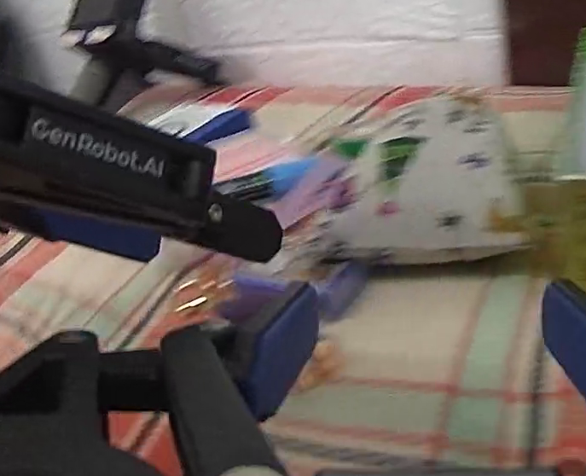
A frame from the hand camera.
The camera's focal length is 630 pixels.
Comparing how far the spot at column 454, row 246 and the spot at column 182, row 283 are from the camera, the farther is the spot at column 182, row 283.
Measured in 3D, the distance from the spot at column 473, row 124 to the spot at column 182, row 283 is 0.16 meters.
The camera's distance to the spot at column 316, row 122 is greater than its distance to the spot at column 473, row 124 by 0.21 meters.
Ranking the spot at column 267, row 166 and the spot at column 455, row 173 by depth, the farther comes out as the spot at column 267, row 166.
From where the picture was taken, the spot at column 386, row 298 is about 0.27 meters away.
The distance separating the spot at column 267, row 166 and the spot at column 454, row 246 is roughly 0.14 meters.
